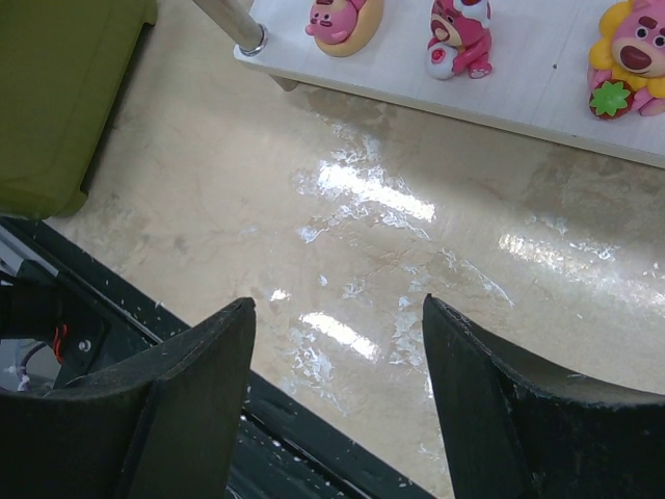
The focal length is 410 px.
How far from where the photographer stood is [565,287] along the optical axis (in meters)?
0.291

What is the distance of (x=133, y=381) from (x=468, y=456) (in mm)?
76

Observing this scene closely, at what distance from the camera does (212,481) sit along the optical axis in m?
0.101

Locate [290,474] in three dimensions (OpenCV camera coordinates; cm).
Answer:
(-4.4, 19.2, 35.6)

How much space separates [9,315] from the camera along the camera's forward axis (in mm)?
441

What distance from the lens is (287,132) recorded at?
41.3 cm

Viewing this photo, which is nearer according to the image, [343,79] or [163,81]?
[343,79]

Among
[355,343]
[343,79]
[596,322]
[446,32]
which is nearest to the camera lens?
[446,32]

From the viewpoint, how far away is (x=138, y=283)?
47.1 centimetres

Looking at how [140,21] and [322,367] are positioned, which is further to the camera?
[140,21]

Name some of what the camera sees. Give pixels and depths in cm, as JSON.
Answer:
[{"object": "figures", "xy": [457, 35], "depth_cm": 24.0}]

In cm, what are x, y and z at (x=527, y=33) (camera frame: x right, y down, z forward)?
(12.1, -14.4, 26.3)

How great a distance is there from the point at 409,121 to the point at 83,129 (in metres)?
0.394

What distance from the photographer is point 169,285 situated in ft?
1.477

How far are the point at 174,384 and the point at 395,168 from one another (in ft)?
1.011

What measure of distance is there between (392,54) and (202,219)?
0.855 feet

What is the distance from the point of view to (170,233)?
46.0 cm

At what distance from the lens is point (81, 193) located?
1.711 feet
